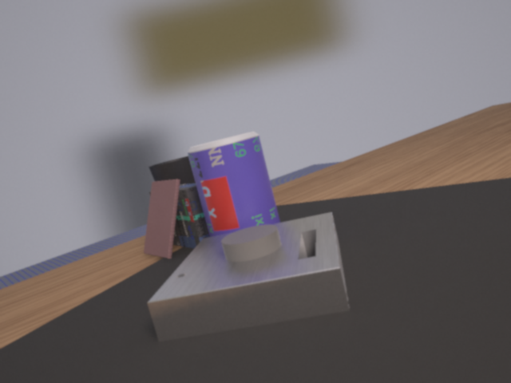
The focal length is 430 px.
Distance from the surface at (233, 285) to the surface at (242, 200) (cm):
15.7
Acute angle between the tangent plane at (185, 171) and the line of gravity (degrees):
7
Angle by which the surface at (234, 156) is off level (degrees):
90
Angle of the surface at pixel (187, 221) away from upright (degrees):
0
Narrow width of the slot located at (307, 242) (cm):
1.2
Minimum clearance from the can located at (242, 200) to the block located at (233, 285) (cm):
1.9
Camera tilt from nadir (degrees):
81
